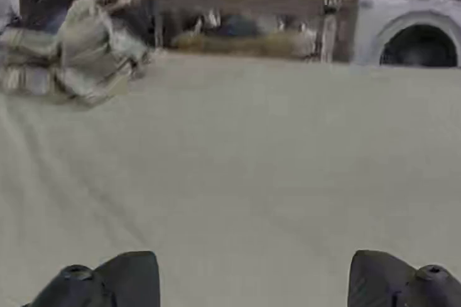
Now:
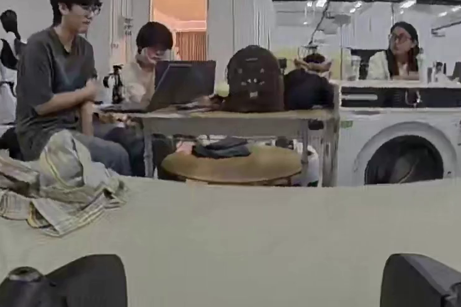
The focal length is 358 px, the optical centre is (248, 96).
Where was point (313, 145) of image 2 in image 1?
[325, 30]
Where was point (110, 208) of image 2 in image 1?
[135, 78]
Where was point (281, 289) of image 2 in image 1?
[330, 152]
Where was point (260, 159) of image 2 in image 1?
[271, 39]
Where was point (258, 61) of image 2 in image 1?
out of view
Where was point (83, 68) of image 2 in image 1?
out of view
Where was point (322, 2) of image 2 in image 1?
out of view
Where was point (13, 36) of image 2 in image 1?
out of view
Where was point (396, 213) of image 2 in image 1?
[423, 92]
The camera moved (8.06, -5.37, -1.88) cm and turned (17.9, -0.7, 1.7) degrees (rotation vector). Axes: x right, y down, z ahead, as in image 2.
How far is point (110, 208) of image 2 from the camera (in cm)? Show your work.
Same point in image 1: (135, 78)
Lens distortion: too large to triangulate
Depth ≈ 76.5 cm
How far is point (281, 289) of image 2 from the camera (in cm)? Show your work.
Same point in image 1: (330, 152)
Lens distortion: too large to triangulate
Depth ≈ 47.3 cm
